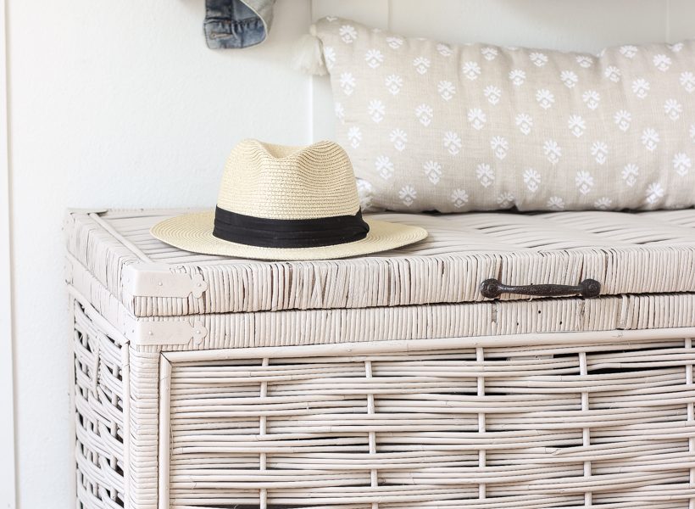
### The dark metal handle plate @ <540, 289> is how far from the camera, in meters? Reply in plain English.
It's roughly 1.49m from the lens.

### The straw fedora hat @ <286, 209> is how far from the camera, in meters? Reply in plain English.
It's roughly 1.49m from the lens.

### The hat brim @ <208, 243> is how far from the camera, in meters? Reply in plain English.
It's roughly 1.51m from the lens.

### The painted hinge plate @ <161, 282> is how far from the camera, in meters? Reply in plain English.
It's roughly 1.39m from the lens.

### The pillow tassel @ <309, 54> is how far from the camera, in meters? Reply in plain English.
It's roughly 1.87m from the lens.

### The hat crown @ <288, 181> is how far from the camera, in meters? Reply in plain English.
It's roughly 1.49m from the lens.

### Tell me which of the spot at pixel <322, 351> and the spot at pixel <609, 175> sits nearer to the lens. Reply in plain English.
the spot at pixel <322, 351>

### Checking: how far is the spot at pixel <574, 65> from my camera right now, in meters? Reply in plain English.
1.90m or so.

